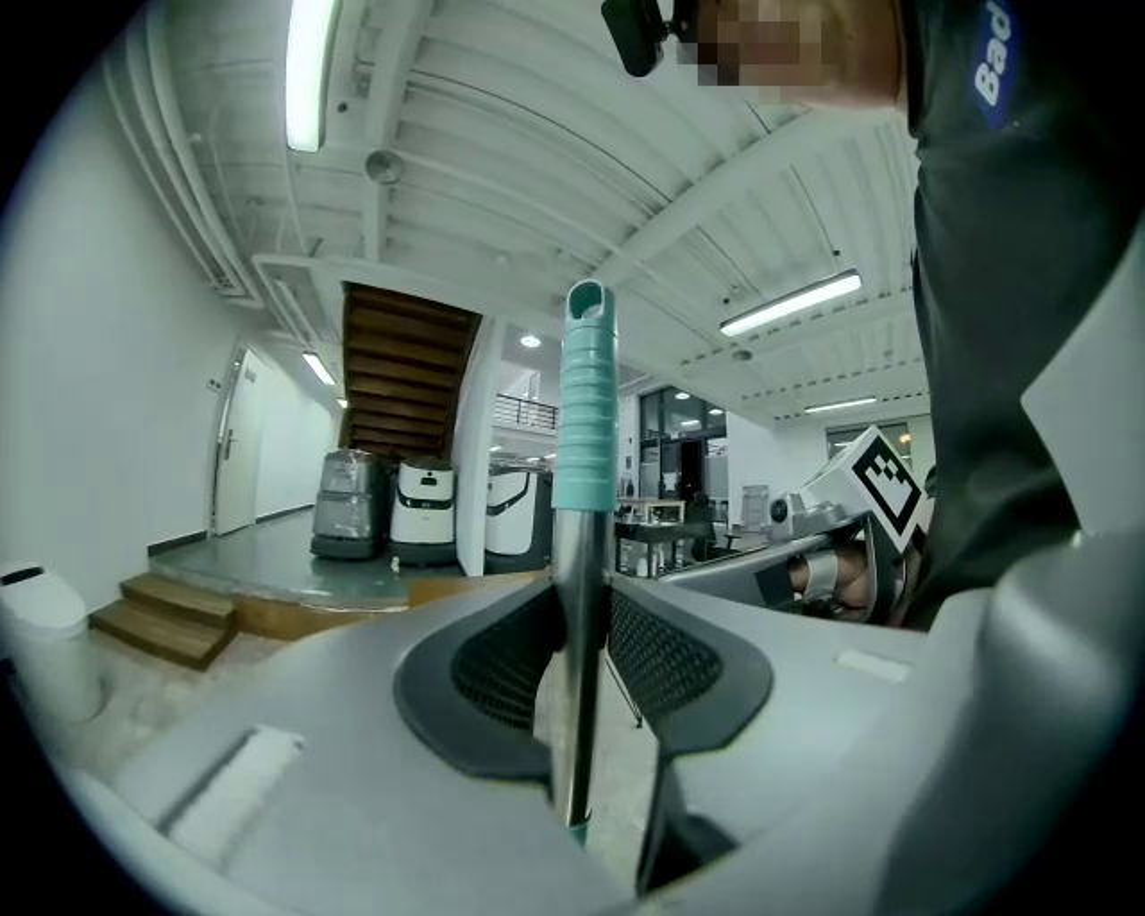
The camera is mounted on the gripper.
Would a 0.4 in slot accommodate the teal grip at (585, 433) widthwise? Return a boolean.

false

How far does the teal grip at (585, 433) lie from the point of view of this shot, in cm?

9.9

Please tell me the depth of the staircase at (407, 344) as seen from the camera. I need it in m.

2.325

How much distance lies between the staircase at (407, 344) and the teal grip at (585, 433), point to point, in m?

2.970

